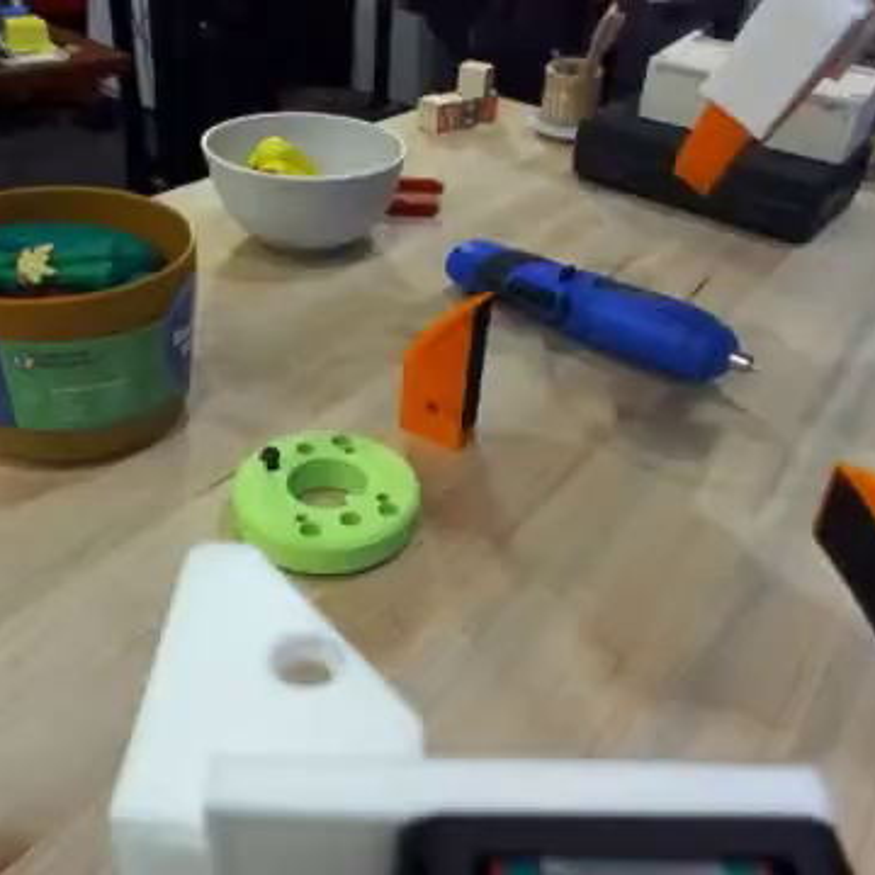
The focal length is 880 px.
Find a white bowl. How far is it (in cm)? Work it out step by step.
Pixel: (302, 210)
Edges: (212, 181), (397, 181)
Apparent span = 397 - 212 = 185 px
True span ≈ 13.1 cm
Depth = focal length × true span / apparent span = 880 × 13.1 / 185 = 62.3 cm
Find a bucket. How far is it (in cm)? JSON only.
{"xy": [64, 368], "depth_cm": 40.7}
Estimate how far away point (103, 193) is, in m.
0.485
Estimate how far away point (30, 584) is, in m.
0.383
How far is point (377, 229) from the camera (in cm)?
72.1
